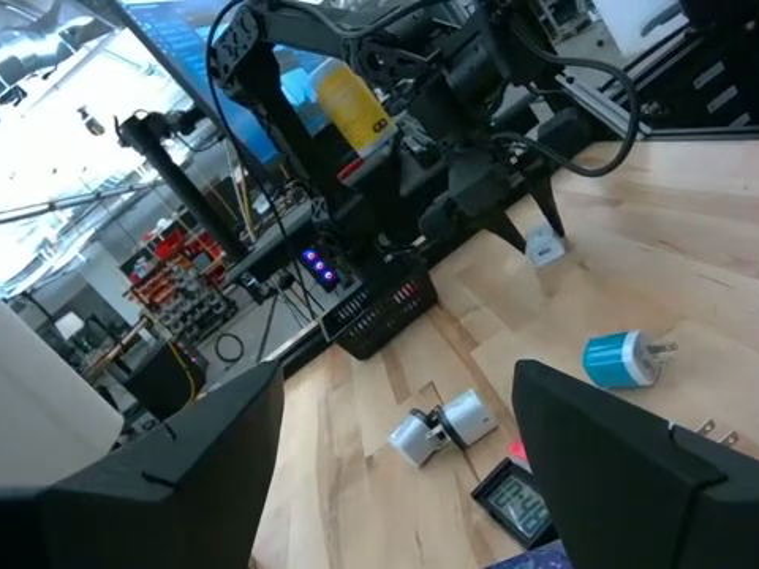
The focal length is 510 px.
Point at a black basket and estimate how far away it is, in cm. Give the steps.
Pixel: (392, 297)
Endpoints: (338, 342), (426, 269)
Size in pixels = √((426 - 338)² + (342 - 269)²) = 114 px
Real size ≈ 13.7 cm
Distance from the camera = focal length × real size / size in pixels = 510 × 13.7 / 114 = 61.3 cm
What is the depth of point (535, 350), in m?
0.424
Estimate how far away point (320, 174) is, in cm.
69.9
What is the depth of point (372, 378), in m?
0.586
